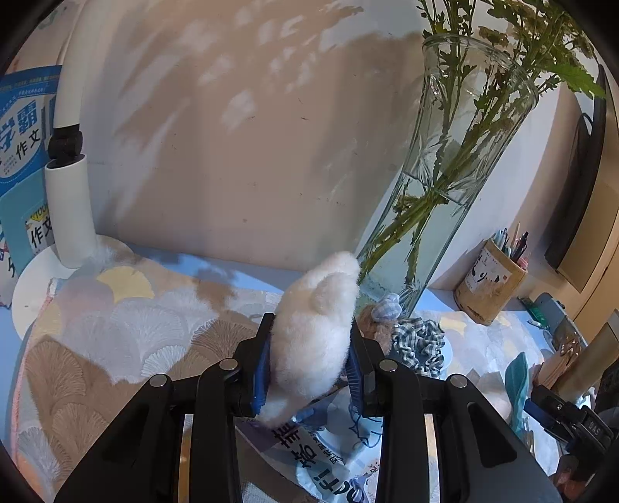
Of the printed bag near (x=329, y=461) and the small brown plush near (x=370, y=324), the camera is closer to the printed bag.
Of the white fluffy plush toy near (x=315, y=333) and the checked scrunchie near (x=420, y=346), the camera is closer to the white fluffy plush toy.
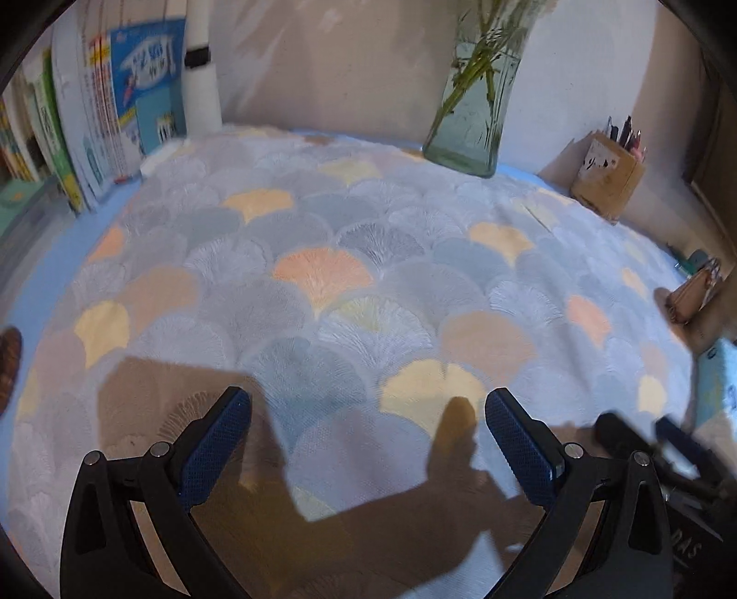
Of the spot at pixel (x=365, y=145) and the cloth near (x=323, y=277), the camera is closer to the cloth near (x=323, y=277).
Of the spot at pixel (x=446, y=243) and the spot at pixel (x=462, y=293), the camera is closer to the spot at pixel (x=462, y=293).
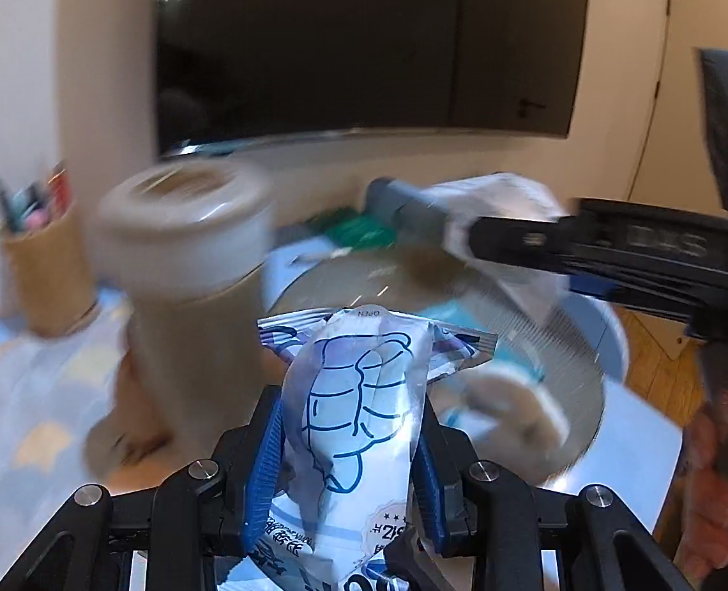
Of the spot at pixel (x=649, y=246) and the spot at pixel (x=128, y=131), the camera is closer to the spot at pixel (x=649, y=246).
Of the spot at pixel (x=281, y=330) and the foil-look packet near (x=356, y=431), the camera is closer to the foil-look packet near (x=356, y=431).
